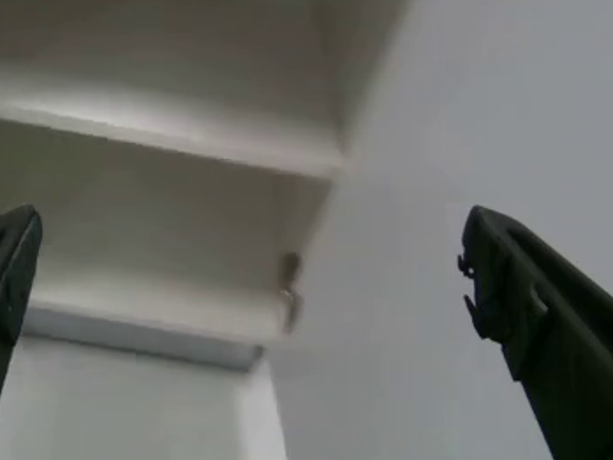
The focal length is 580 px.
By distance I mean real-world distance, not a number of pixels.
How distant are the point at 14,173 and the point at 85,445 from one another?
15.89 inches

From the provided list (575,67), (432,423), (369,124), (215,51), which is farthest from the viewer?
(215,51)

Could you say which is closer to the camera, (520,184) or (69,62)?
(520,184)

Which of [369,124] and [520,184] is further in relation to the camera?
[369,124]

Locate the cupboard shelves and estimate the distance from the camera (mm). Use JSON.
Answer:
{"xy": [168, 122], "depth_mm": 556}

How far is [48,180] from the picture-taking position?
803 millimetres

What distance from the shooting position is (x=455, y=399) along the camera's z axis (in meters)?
0.37

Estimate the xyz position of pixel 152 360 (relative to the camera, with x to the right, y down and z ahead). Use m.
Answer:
(-0.224, 0.189, 0.800)

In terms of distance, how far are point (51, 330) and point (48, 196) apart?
0.19 metres

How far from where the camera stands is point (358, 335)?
51.1 cm

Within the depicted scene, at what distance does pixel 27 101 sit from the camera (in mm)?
519

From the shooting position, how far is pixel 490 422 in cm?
33.9

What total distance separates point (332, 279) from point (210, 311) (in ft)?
0.75

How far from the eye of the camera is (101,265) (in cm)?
73.8

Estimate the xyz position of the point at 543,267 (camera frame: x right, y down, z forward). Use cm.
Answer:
(4.1, 0.7, 10.9)

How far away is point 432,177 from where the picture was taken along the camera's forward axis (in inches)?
16.60

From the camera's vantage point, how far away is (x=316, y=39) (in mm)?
777

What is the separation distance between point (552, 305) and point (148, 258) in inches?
28.17
